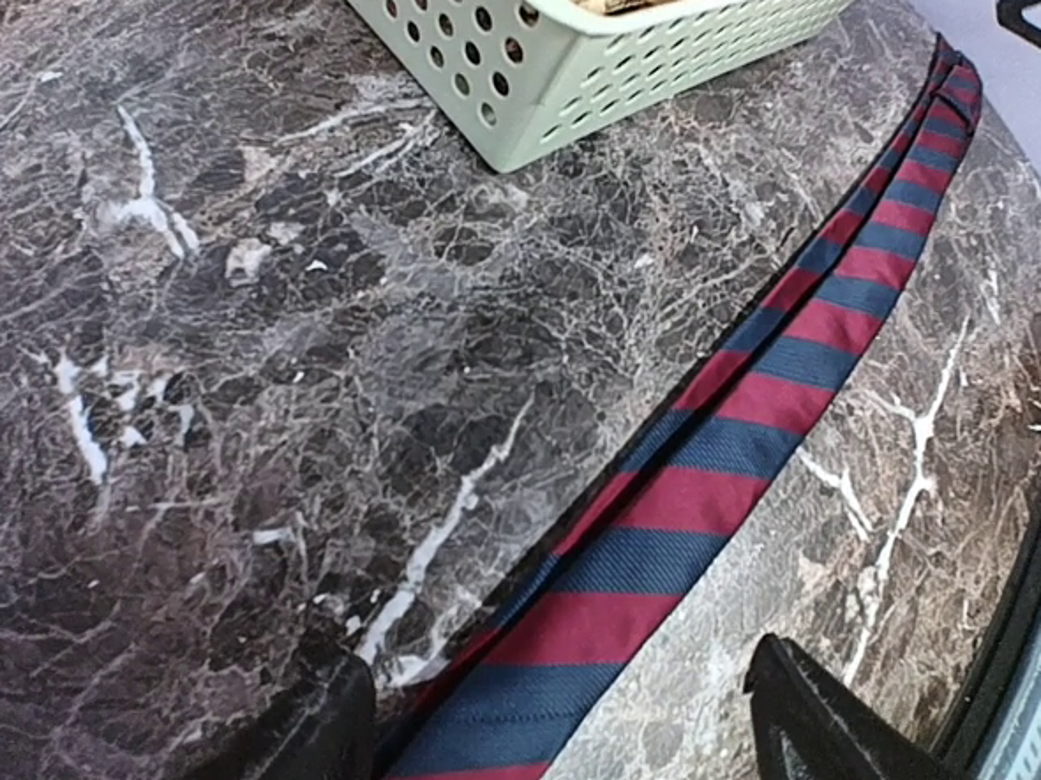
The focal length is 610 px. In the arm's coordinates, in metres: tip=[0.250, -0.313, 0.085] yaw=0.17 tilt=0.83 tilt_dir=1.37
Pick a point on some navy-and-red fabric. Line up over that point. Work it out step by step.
Navy-and-red fabric: pixel (507, 705)
Where the gripper would land: (464, 634)
Offset right in the picture ≈ 0.008 m
Offset up in the picture ≈ -0.019 m
Picture right, in the arm's axes = (cos(yaw), sin(yaw)) = (cos(0.17), sin(0.17)) = (0.986, 0.169)
Picture up, in the arm's axes = (-sin(yaw), cos(yaw)) = (-0.169, 0.986)
Move = offset right × picture right + offset up × picture up = 0.008 × (0.986, 0.169) + (-0.019) × (-0.169, 0.986) = (0.011, -0.017) m
New position = tip + move = (0.250, -0.313) + (0.011, -0.017) = (0.261, -0.330) m
Length of the move = √(0.011² + (-0.017)²) = 0.02025 m
Already lined up (within 0.02 m)? 0.02025 ≥ 0.02, so no
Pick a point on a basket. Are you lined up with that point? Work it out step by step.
Basket: pixel (526, 69)
Where the gripper would land: (464, 634)
Offset right in the picture ≈ -0.001 m
Offset up in the picture ≈ 0.148 m
Picture right, in the arm's axes = (cos(yaw), sin(yaw)) = (cos(0.17), sin(0.17)) = (0.986, 0.169)
Picture up, in the arm's axes = (-sin(yaw), cos(yaw)) = (-0.169, 0.986)
Move = offset right × picture right + offset up × picture up = -0.001 × (0.986, 0.169) + 0.148 × (-0.169, 0.986) = (-0.026, 0.146) m
New position = tip + move = (0.250, -0.313) + (-0.026, 0.146) = (0.224, -0.167) m
Length of the move = √((-0.026)² + 0.146²) = 0.148 m
Lined up (within 0.02 m)? 0.148 ≥ 0.02, so no
